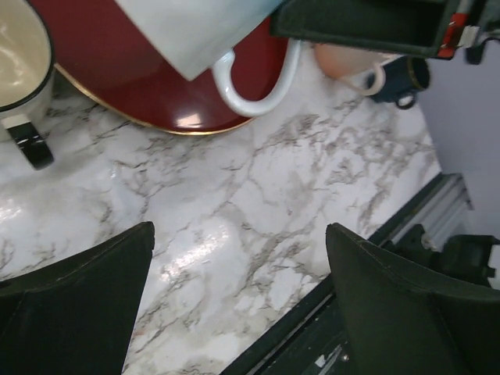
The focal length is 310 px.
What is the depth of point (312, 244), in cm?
41.6
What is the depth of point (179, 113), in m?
0.323
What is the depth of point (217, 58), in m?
0.157
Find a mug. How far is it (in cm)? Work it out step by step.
Pixel: (339, 62)
Endpoints: (319, 65), (384, 76)
Apparent size = sqrt((384 - 319)**2 + (76 - 65)**2) = 66 px
True size ~ 9.6 cm
Depth = focal length * true size / apparent size = 310 * 9.6 / 66 = 45.1 cm
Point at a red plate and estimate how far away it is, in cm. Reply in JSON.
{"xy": [106, 58], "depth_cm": 28.9}
